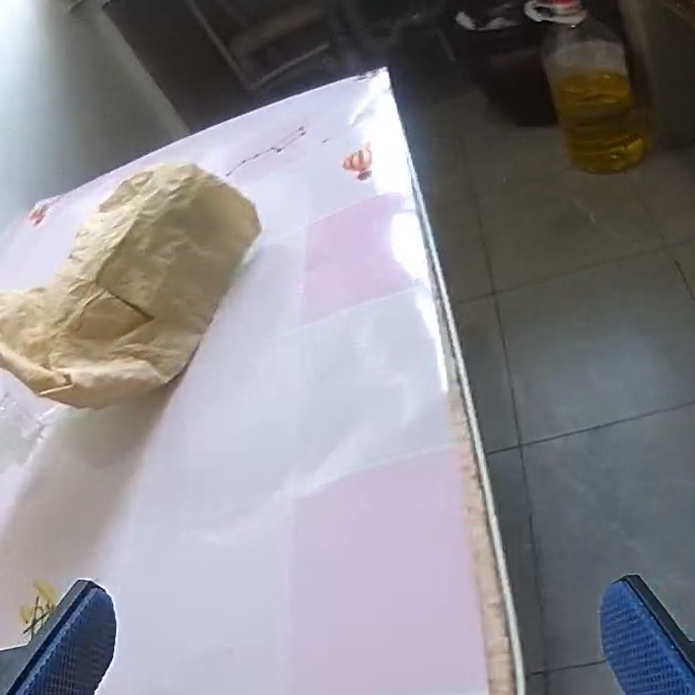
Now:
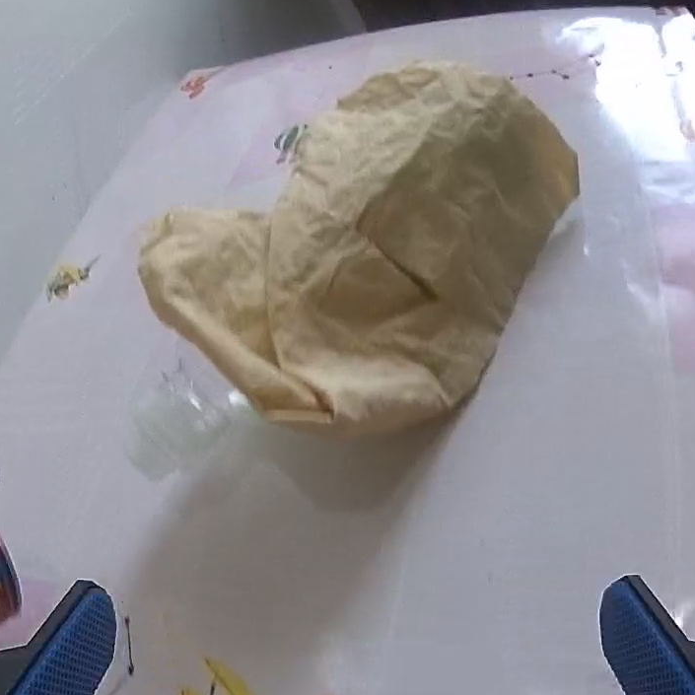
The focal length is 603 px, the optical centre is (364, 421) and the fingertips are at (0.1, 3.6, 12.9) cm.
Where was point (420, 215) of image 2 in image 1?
[136, 267]
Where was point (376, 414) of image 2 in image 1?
[103, 384]
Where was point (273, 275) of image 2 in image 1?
[48, 321]
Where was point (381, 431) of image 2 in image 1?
[116, 400]
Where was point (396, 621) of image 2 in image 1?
[134, 524]
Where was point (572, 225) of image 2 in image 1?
[257, 253]
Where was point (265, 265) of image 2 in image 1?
[45, 317]
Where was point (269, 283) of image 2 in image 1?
[47, 326]
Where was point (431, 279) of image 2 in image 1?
[145, 306]
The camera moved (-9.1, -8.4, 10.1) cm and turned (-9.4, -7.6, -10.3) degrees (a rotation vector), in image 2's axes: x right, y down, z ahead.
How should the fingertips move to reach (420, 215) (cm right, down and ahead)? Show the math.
In image 1: (136, 267)
Lens distortion: too large to triangulate
Depth ≈ 23.2 cm
Right of the camera ≈ 2.3 cm
Down from the camera ≈ -8.3 cm
From the fingertips = (right, down, depth) - fingertips = (2.3, -8.3, 23.2) - (0.1, 3.6, 12.9) = (2.2, -11.9, 10.3) cm
Between the fingers? no
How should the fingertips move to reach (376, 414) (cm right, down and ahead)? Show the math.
In image 1: (103, 384)
Lens distortion: too large to triangulate
Depth ≈ 21.1 cm
Right of the camera = (x - centre x) · depth / focal length = (376 - 364) · 21.1 / 603 = 0.4 cm
Down from the camera = (y - centre y) · depth / focal length = (414 - 421) · 21.1 / 603 = -0.2 cm
From the fingertips = (right, down, depth) - fingertips = (0.4, -0.2, 21.1) - (0.1, 3.6, 12.9) = (0.3, -3.8, 8.2) cm
Between the fingers? no
